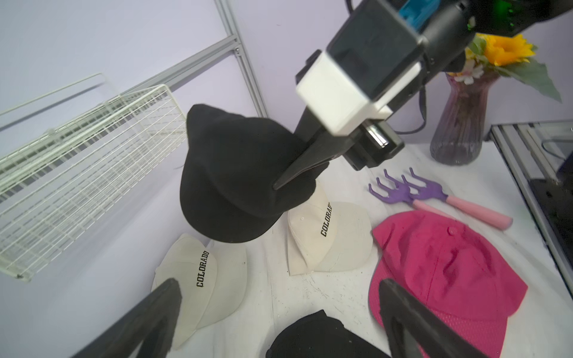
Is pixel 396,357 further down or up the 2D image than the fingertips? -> down
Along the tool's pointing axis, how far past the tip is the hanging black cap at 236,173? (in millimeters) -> 108
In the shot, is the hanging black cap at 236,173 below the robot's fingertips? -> no
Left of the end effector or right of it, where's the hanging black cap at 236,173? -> left
